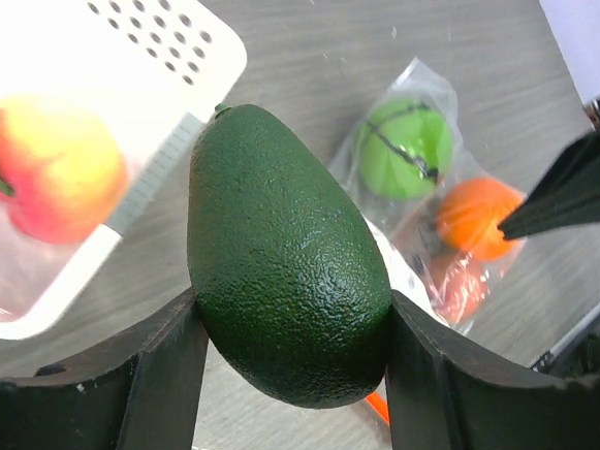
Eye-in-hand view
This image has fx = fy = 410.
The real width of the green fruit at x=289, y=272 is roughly 0.056 metres.
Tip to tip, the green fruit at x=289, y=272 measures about 0.098 metres.
